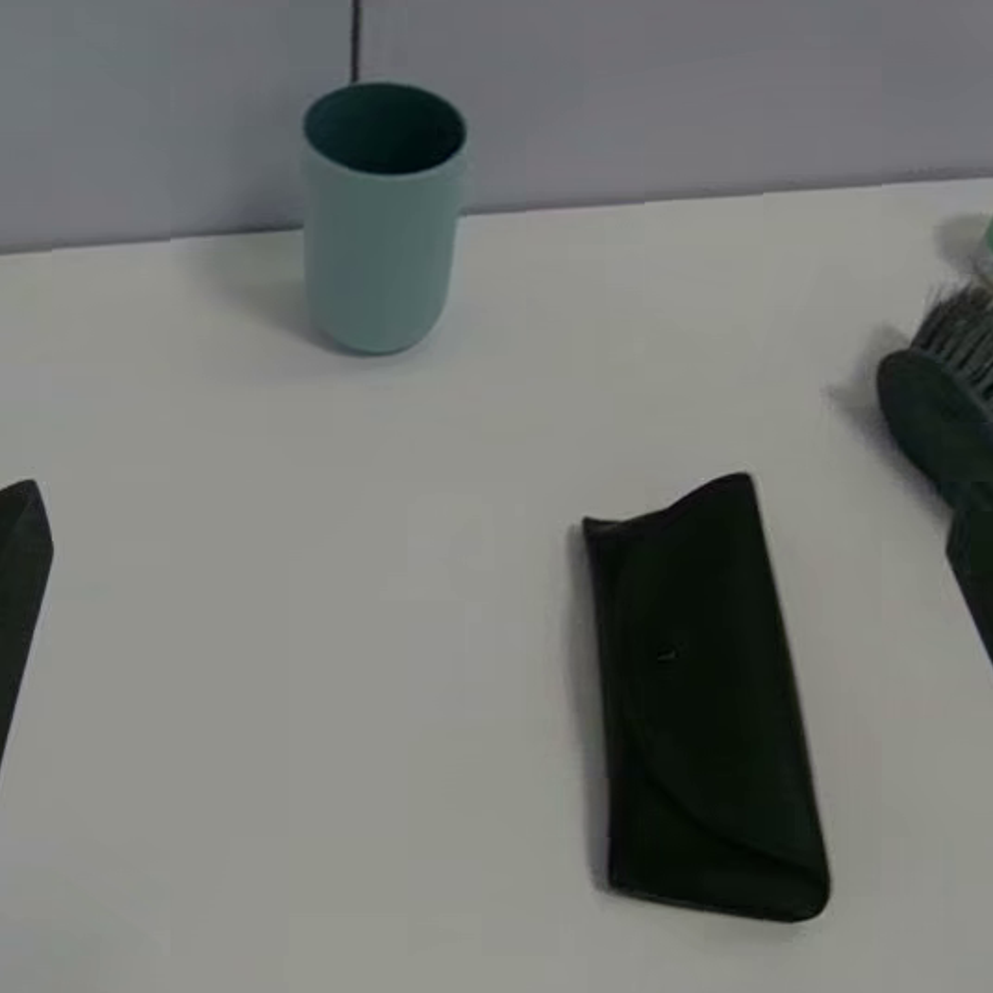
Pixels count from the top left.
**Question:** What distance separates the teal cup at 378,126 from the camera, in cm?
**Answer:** 53.8 centimeters.

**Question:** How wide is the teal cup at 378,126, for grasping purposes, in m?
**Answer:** 0.065 meters.

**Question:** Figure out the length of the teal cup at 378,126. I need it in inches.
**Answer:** 4.7 inches.

